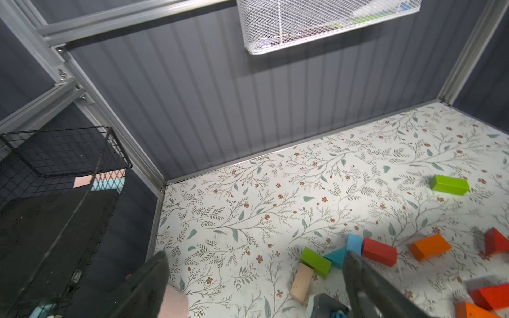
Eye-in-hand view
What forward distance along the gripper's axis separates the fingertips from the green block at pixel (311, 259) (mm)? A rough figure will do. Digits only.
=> 189
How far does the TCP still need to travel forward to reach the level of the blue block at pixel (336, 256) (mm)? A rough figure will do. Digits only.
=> 189
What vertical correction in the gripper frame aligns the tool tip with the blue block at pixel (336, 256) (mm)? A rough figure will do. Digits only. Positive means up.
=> -259
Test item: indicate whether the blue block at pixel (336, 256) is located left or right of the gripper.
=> right
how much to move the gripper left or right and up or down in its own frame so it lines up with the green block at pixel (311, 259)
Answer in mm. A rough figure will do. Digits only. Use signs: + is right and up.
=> [+124, -266]
